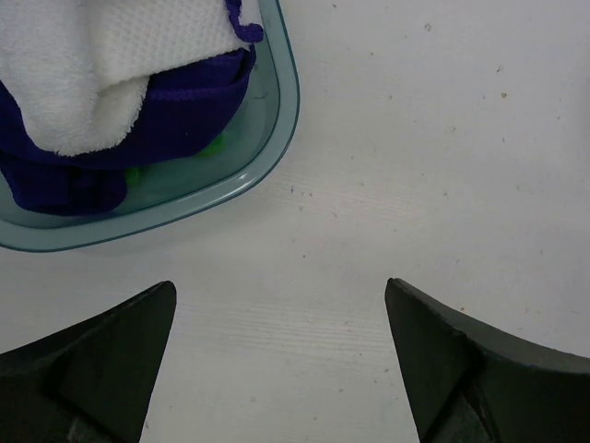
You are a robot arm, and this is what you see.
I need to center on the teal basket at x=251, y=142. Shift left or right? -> The teal basket? left.
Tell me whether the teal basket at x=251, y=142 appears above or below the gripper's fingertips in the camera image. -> In the camera image, the teal basket at x=251, y=142 is above the gripper's fingertips.
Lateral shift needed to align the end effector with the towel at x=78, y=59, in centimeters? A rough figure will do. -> Probably 9 centimetres left.
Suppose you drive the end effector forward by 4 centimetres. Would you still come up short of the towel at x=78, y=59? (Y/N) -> Y
